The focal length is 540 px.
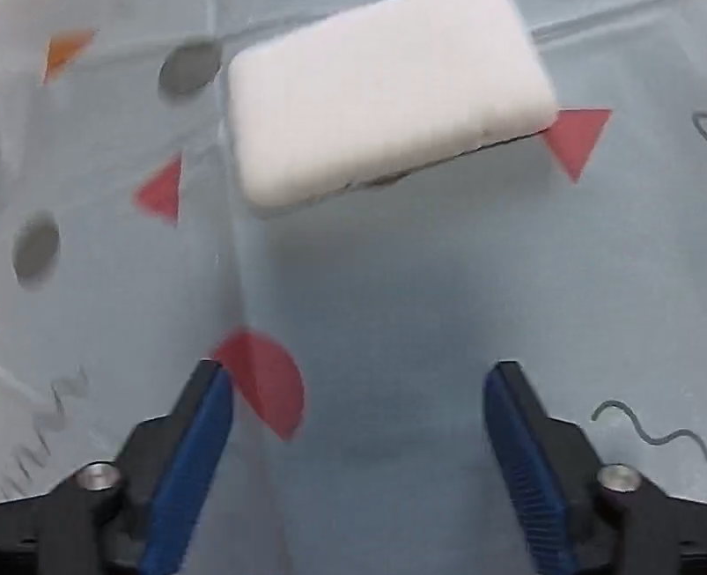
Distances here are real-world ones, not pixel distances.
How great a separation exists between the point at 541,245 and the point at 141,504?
0.392ft

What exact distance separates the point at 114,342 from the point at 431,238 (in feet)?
0.38

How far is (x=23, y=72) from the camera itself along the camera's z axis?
220mm

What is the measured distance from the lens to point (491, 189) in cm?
15.4

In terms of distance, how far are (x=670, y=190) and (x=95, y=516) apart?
6.31 inches

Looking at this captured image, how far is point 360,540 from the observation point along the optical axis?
13.5 cm

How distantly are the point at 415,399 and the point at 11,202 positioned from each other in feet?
0.67

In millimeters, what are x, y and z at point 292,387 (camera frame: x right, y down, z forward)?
(-17, 29, 155)

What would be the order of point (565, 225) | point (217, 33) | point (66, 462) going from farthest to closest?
point (217, 33)
point (66, 462)
point (565, 225)

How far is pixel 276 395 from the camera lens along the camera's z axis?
15.5 centimetres

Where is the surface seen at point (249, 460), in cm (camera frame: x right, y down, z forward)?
(-3.0, 5.1, 15.1)

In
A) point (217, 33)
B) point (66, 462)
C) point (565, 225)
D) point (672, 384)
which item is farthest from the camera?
point (217, 33)

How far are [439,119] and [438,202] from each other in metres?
0.03

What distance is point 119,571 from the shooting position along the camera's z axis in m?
0.07

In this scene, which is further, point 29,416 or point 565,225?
point 29,416

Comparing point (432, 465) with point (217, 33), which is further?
point (217, 33)

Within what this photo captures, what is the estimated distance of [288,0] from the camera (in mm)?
199

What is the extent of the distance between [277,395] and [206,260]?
2.08 inches

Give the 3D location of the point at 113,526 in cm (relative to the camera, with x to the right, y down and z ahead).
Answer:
(-3.7, 3.8, 7.2)

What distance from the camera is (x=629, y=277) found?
135 millimetres

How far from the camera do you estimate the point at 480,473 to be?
13.3 centimetres

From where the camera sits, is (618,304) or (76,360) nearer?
(618,304)

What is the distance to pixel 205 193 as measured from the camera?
184mm
